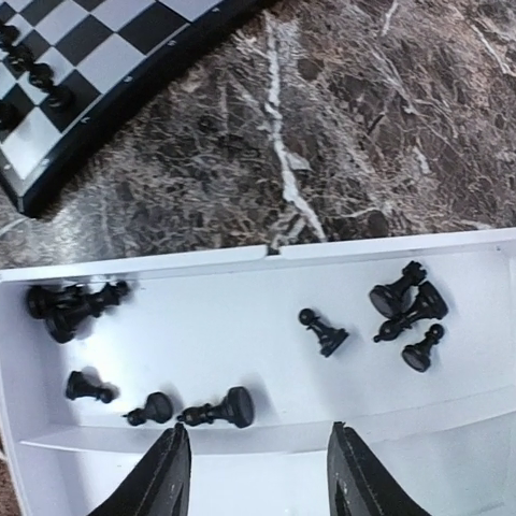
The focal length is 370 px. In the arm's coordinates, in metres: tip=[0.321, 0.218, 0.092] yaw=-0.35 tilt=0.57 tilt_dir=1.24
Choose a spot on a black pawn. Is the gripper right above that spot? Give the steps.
Black pawn: at (238, 411)
Where the gripper would land: (261, 387)
Error right in the picture ≈ -0.010 m
Error up in the picture ≈ -0.008 m
Picture right, in the arm's axes = (cos(yaw), sin(yaw)) = (cos(-0.35), sin(-0.35)) = (0.939, -0.343)
Picture up, in the arm's axes = (-sin(yaw), cos(yaw)) = (0.343, 0.939)
Move = error right · picture right + error up · picture up = -0.010 · (0.939, -0.343) + (-0.008) · (0.343, 0.939) = (-0.012, -0.004) m
New position = tip + move = (0.321, 0.218) + (-0.012, -0.004) = (0.309, 0.214) m
Distance to move = √((-0.012)² + (-0.004)²) = 0.013 m
Lined up (within 0.02 m)? 0.013 < 0.02, so yes
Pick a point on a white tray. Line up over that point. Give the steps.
White tray: at (478, 456)
Where the gripper would land: (261, 387)
Error right in the picture ≈ 0.120 m
Error up in the picture ≈ -0.049 m
Picture right, in the arm's axes = (cos(yaw), sin(yaw)) = (cos(-0.35), sin(-0.35)) = (0.939, -0.343)
Picture up, in the arm's axes = (-sin(yaw), cos(yaw)) = (0.343, 0.939)
Move = error right · picture right + error up · picture up = 0.120 · (0.939, -0.343) + (-0.049) · (0.343, 0.939) = (0.096, -0.087) m
New position = tip + move = (0.321, 0.218) + (0.096, -0.087) = (0.417, 0.131) m
Distance to move = √(0.096² + (-0.087)²) = 0.130 m
Lined up already (within 0.02 m)? 0.130 ≥ 0.02, so no
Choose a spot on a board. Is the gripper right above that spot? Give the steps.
Board: at (113, 51)
Where the gripper would land: (261, 387)
Error right in the picture ≈ -0.084 m
Error up in the picture ≈ 0.180 m
Picture right, in the arm's axes = (cos(yaw), sin(yaw)) = (cos(-0.35), sin(-0.35)) = (0.939, -0.343)
Picture up, in the arm's axes = (-sin(yaw), cos(yaw)) = (0.343, 0.939)
Move = error right · picture right + error up · picture up = -0.084 · (0.939, -0.343) + 0.180 · (0.343, 0.939) = (-0.017, 0.198) m
New position = tip + move = (0.321, 0.218) + (-0.017, 0.198) = (0.304, 0.416) m
Distance to move = √((-0.017)² + 0.198²) = 0.199 m
Lined up (within 0.02 m)? 0.199 ≥ 0.02, so no
